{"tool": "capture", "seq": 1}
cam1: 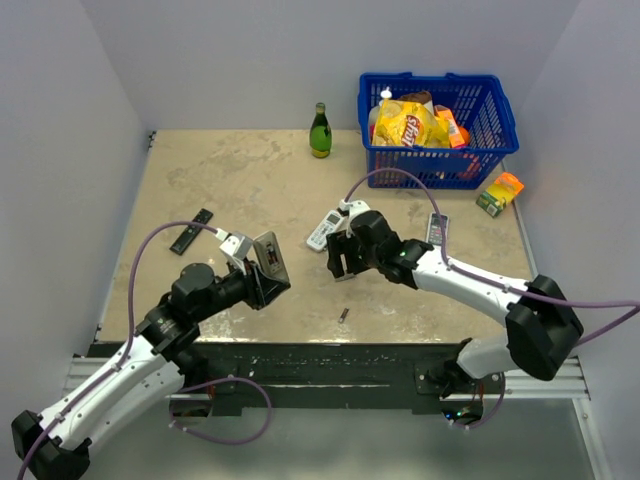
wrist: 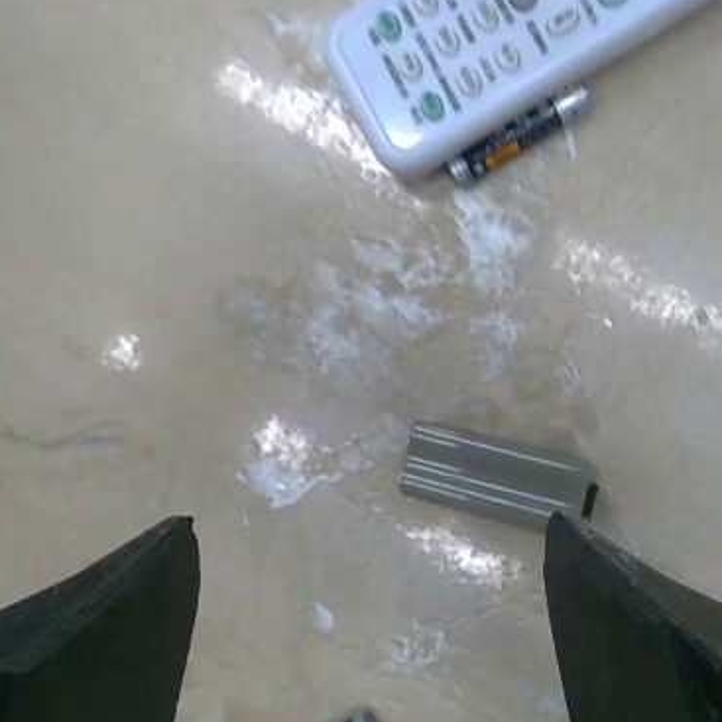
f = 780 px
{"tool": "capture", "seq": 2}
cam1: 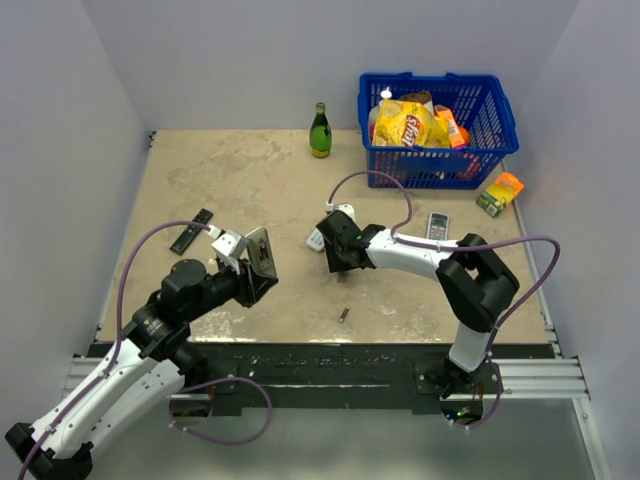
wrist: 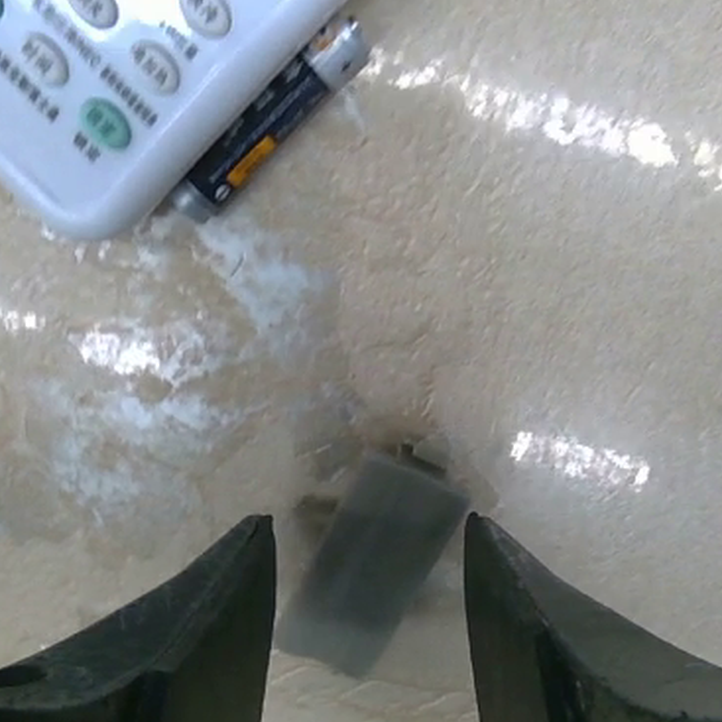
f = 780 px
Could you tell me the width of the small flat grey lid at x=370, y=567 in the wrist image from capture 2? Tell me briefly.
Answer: My estimate is 1.0 inches.
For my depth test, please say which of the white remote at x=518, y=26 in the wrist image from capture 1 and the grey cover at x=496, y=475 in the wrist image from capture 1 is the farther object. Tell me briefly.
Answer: Farther: the grey cover
